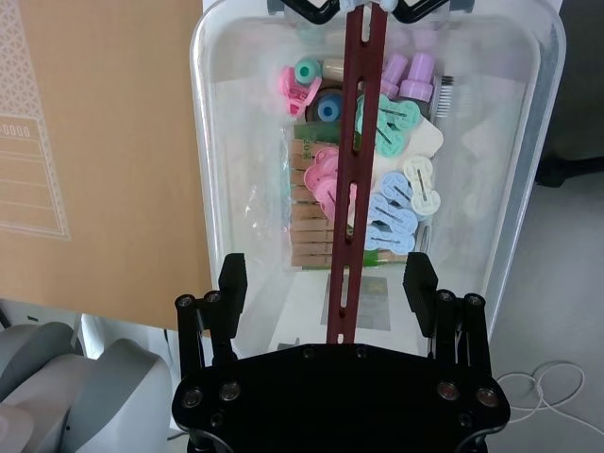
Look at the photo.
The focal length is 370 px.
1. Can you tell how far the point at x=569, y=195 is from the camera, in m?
Roughly 0.872 m.
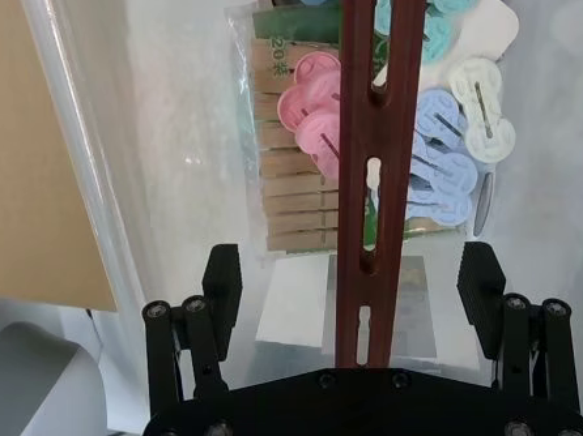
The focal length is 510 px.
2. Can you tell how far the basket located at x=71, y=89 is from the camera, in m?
Roughly 0.350 m.
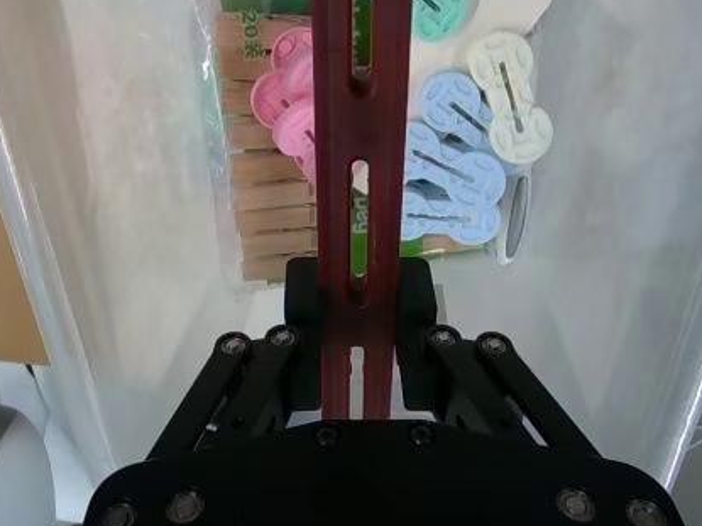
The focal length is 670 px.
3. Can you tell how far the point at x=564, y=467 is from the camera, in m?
Roughly 0.121 m.
